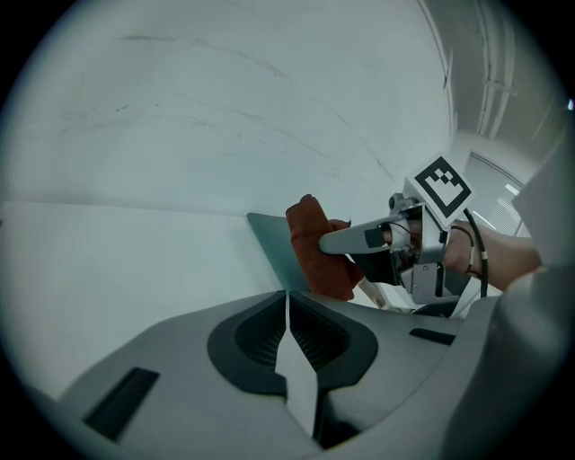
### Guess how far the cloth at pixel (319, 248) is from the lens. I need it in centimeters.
It's 17.5 centimeters away.

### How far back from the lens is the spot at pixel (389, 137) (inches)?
It's roughly 15.7 inches from the lens.

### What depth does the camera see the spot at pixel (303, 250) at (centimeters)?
I'd estimate 18.2 centimeters.

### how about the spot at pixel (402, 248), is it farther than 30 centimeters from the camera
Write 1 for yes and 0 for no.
0

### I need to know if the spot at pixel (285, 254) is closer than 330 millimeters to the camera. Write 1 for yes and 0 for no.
1

